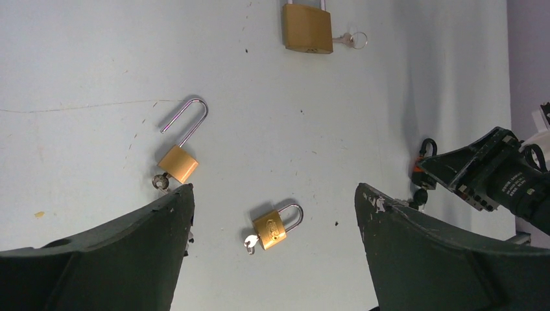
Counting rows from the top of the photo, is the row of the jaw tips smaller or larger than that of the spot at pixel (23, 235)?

smaller

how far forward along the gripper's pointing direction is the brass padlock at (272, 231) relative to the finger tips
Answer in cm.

5.6 cm

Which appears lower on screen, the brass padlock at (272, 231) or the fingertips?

the brass padlock at (272, 231)

